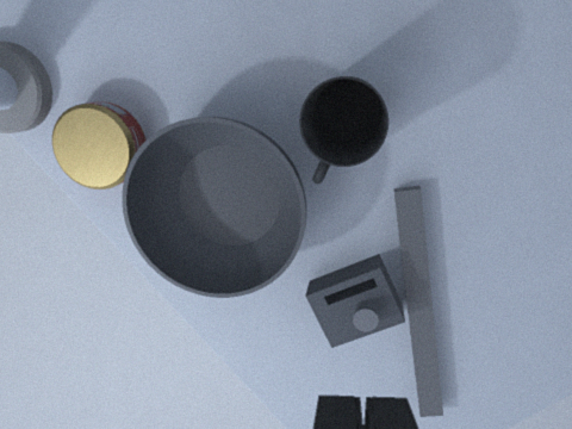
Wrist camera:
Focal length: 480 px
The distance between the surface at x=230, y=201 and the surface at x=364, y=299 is 17 cm.
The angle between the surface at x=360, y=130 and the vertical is 90 degrees.
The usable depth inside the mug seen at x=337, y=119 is 9 cm.
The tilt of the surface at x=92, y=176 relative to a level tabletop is 0 degrees.
